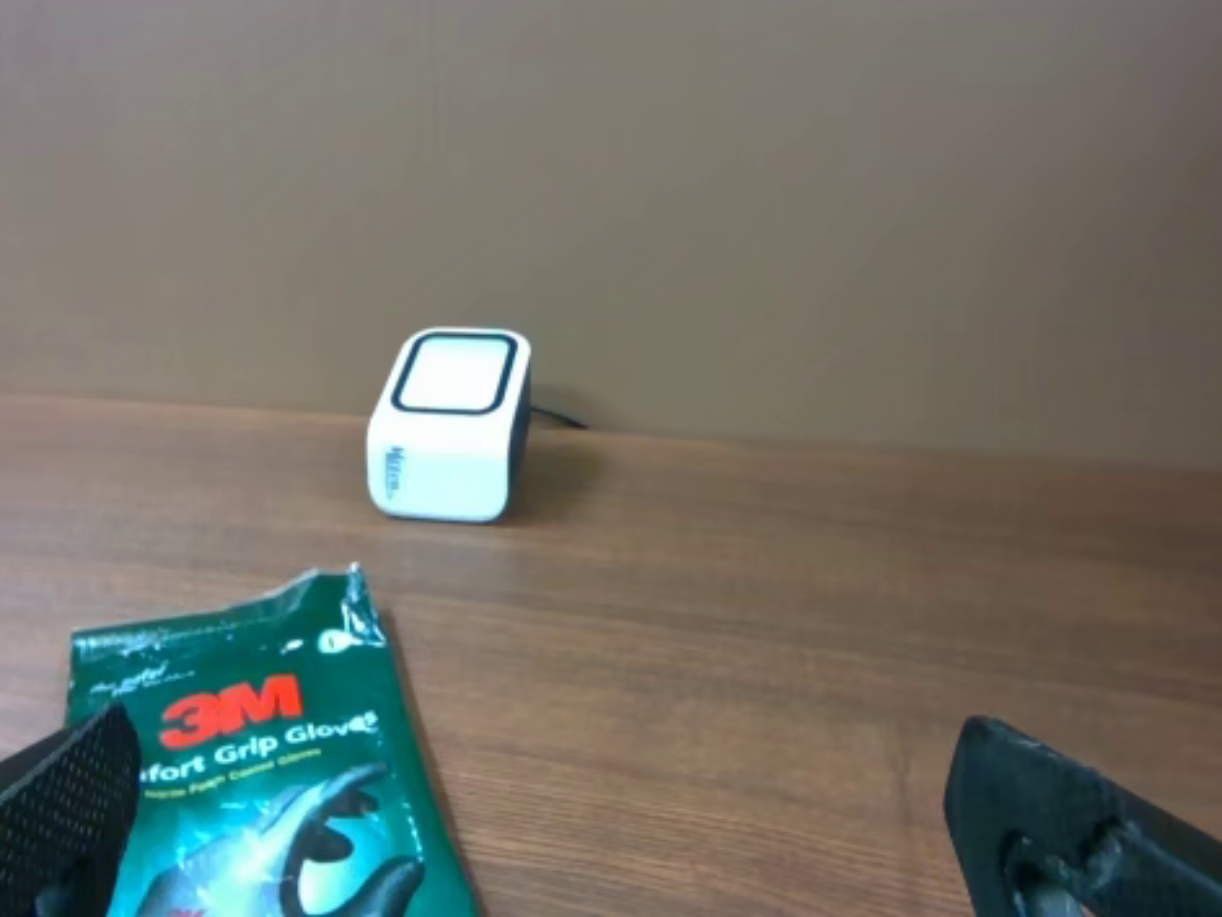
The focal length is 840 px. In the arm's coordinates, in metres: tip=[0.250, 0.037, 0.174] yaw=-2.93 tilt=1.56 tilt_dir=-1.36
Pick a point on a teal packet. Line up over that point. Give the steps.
Teal packet: at (288, 817)
Going straight down, the gripper lands: below the image
Gap right in the image ≈ -0.093 m
Gap up in the image ≈ 0.141 m
Image right, in the arm's axes = (cos(yaw), sin(yaw)) = (cos(-2.93), sin(-2.93)) = (-0.978, -0.210)
Image up, in the arm's axes = (-sin(yaw), cos(yaw)) = (0.210, -0.978)
Move = gap right × image right + gap up × image up = -0.093 × (-0.978, -0.210) + 0.141 × (0.210, -0.978) = (0.121, -0.118) m
New position = tip + move = (0.250, 0.037) + (0.121, -0.118) = (0.371, -0.081) m
Distance to move = √(0.121² + (-0.118)²) = 0.169 m
Lined up before the move (within 0.02 m)? 0.169 ≥ 0.02, so no
